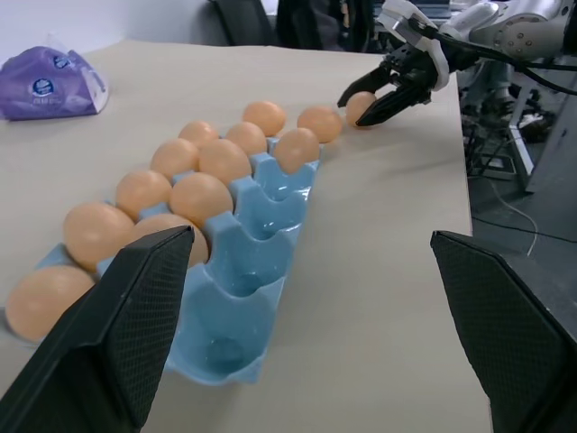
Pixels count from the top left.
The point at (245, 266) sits 221 mm from the camera.
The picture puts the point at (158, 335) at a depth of 76 mm.
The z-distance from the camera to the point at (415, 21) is 361 mm.
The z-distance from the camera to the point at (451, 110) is 464 mm.
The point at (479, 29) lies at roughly 371 mm from the camera.
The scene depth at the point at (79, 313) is 61 mm.
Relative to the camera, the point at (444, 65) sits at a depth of 371 mm.
